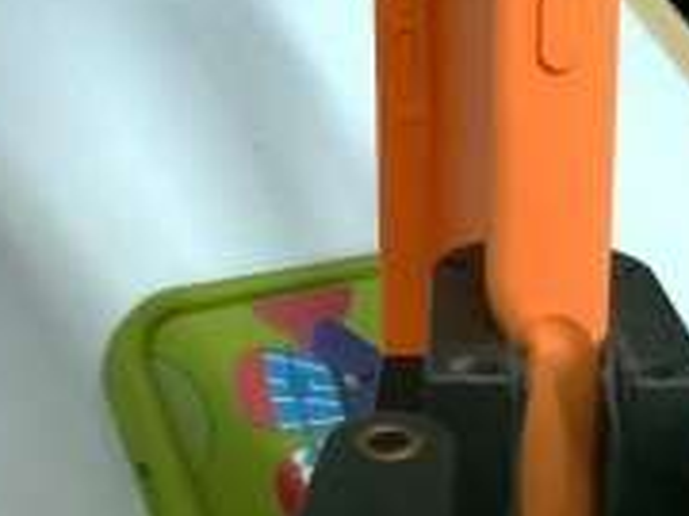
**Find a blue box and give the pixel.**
I can't see the blue box here.

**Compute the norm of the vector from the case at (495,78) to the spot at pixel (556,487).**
Roughly 1.5 in

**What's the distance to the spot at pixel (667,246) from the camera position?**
Roughly 11.5 in

